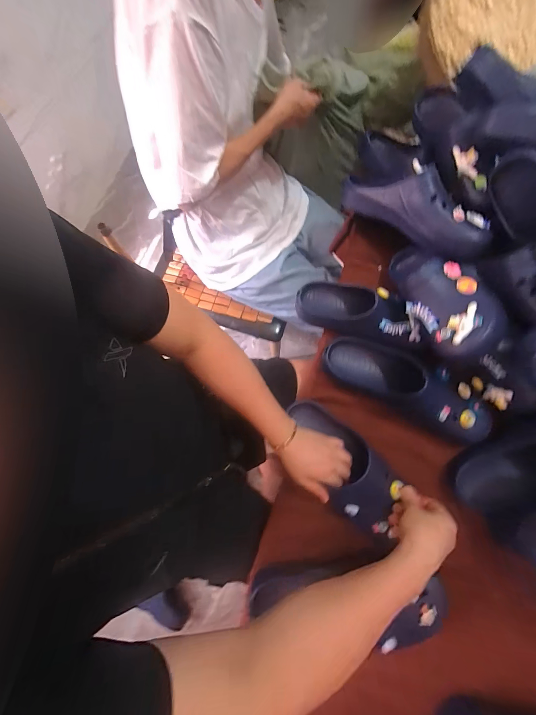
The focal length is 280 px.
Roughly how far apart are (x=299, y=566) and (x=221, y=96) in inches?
29.89

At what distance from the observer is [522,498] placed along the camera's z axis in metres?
0.419

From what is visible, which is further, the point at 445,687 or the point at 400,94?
the point at 400,94

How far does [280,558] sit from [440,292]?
0.512 metres

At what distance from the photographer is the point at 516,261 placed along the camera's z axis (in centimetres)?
44.1

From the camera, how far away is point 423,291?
1.498 feet

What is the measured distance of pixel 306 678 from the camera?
0.257 metres

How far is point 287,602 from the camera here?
31.2cm

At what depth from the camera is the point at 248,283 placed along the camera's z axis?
0.729 metres

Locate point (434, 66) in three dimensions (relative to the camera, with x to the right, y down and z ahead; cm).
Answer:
(38.7, -67.1, 62.7)

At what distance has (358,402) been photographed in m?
0.549

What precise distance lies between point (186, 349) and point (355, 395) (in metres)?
0.339

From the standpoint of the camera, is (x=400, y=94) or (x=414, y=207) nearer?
(x=414, y=207)

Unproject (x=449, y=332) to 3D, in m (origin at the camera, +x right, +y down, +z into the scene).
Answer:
(0.270, -0.037, 0.407)

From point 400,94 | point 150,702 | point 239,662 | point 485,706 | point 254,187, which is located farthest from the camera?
point 400,94

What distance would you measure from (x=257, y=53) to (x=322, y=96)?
15.1cm

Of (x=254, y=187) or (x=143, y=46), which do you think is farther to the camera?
(x=254, y=187)

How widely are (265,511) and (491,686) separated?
0.419 metres

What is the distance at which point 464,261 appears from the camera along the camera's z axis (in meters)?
0.498

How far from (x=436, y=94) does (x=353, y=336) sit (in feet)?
1.710

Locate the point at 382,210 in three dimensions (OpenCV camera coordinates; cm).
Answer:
(23.4, -29.8, 56.0)

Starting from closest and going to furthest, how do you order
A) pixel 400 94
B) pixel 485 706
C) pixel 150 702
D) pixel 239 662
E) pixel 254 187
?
pixel 150 702 < pixel 239 662 < pixel 485 706 < pixel 254 187 < pixel 400 94

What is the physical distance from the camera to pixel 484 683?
1.385 feet
